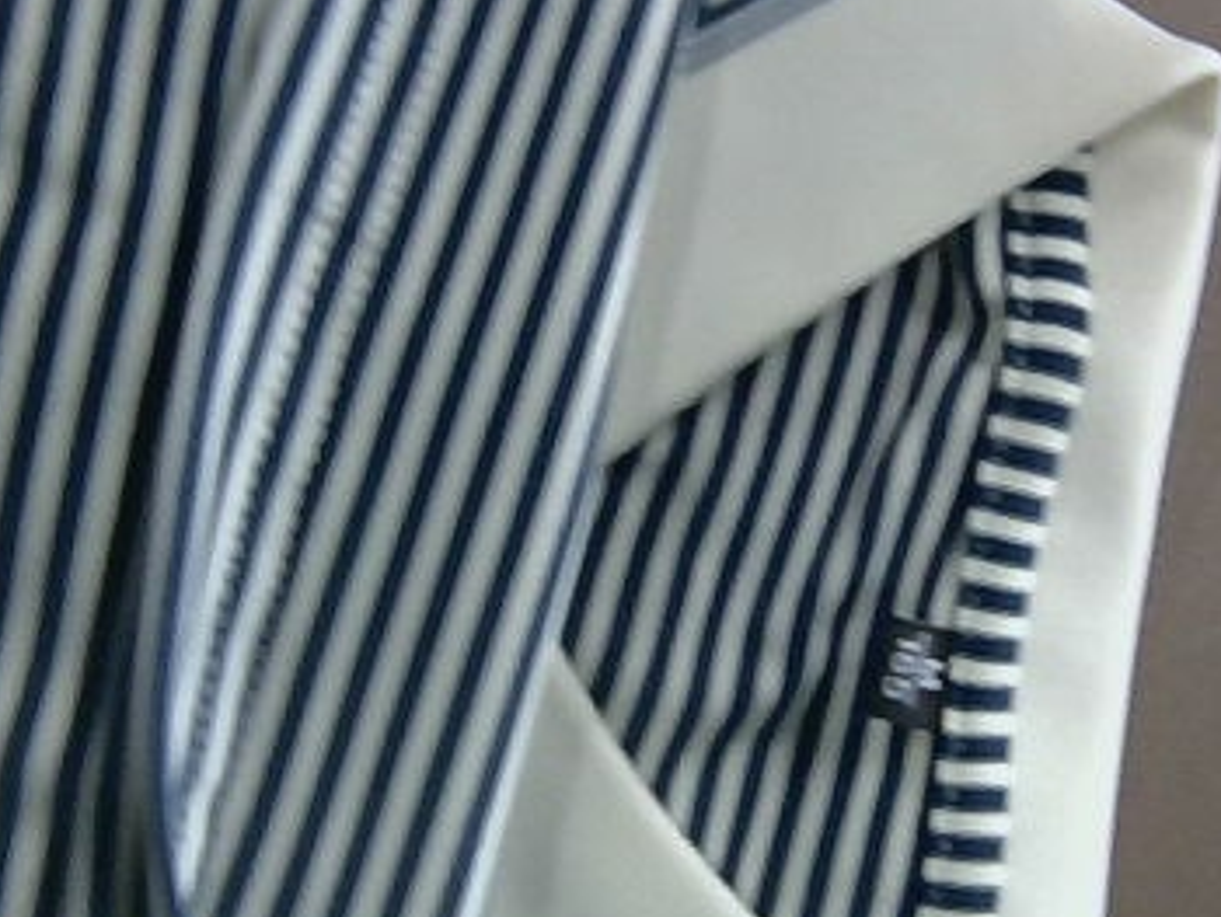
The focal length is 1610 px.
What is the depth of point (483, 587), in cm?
19.5
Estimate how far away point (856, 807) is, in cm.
22.2
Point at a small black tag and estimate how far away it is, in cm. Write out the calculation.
Pixel: (912, 653)
Opposite edges: (902, 727), (917, 623)
Size in the image = sqrt((917 - 902)**2 + (727 - 623)**2) = 105 px
True size ~ 1.4 cm
Distance from the camera = focal length * true size / size in the image = 1610 * 1.4 / 105 = 21.5 cm
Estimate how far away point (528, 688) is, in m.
0.197
